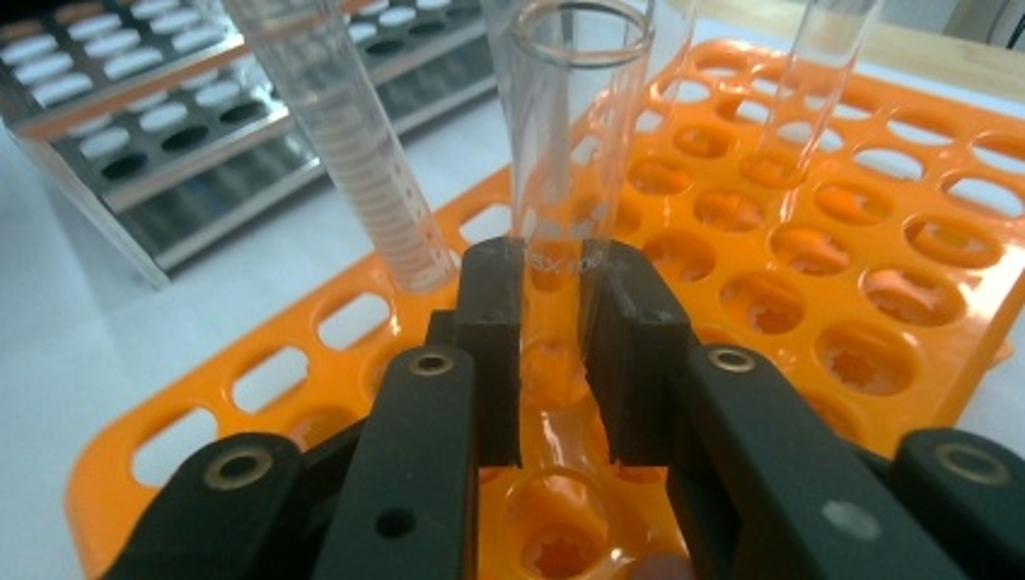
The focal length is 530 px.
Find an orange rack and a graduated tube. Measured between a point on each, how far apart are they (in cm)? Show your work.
Orange rack: pixel (849, 271), depth ~ 12.1 cm
Graduated tube: pixel (806, 109), depth ~ 13.2 cm
Offset across the image ~ 4.2 cm
Depth offset = 13.2 - 12.1 = 1.1 cm
Distance = sqrt(offset across the image**2 + depth offset**2) = sqrt(4.2**2 + 1.1**2) = 4.3 cm
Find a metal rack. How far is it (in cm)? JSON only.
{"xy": [90, 119], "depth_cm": 16.5}
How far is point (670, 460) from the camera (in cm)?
8.2
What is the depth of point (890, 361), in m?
0.106
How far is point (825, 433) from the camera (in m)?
0.059
